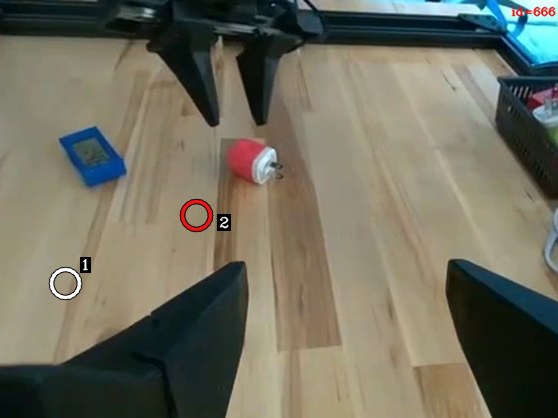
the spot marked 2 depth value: 13.9in
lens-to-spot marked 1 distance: 12.1in
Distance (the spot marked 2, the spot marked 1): 4.2in
